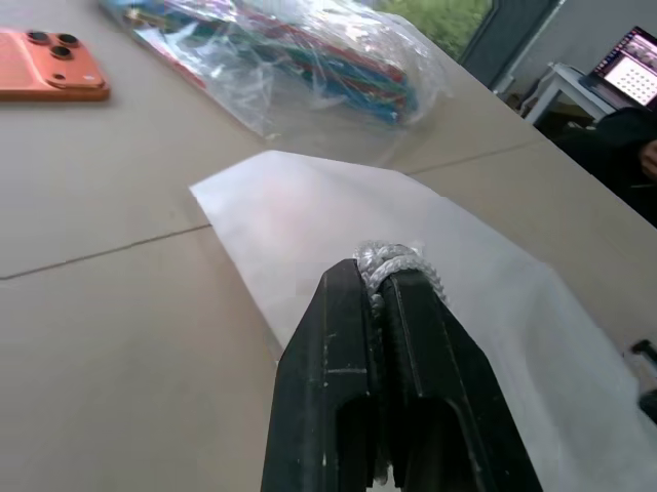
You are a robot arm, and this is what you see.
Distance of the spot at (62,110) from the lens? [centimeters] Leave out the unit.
29.8
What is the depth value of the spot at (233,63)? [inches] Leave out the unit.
14.8
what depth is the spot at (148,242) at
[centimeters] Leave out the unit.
24.9
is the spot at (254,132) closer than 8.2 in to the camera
No.
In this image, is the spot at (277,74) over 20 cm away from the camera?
Yes.
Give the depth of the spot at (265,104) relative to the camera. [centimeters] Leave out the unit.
36.8
